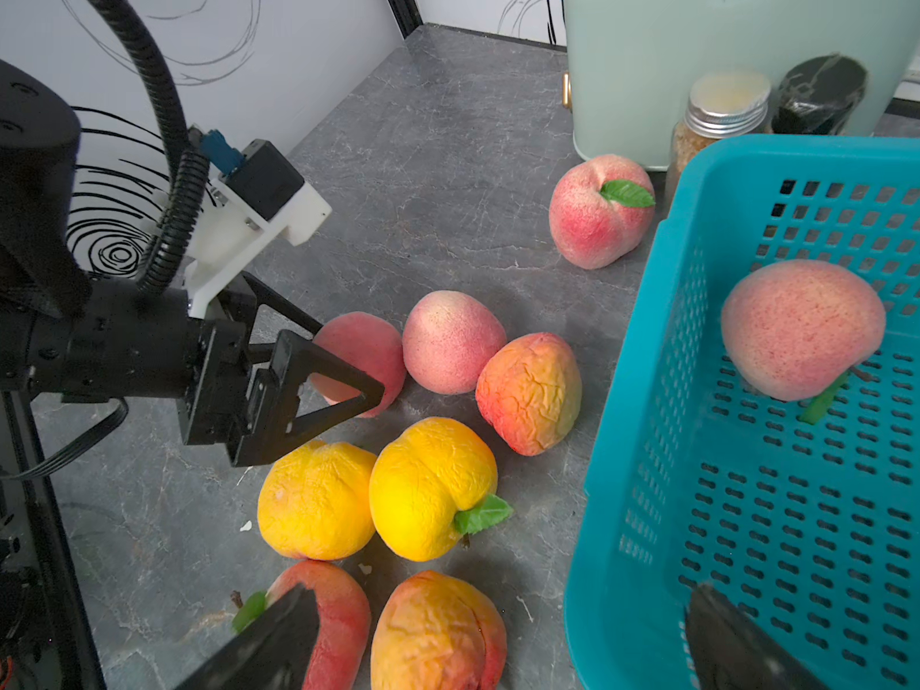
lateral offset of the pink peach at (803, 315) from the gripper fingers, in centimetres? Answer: Right by 15.4 centimetres
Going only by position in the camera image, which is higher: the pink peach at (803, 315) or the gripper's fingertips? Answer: The pink peach at (803, 315)
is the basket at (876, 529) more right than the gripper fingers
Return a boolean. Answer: True
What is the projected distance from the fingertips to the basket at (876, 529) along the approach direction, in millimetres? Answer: 83 millimetres
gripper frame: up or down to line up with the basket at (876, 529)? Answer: Down
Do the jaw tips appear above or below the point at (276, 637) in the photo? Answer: Above
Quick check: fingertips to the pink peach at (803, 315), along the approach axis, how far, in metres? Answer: 0.123 metres
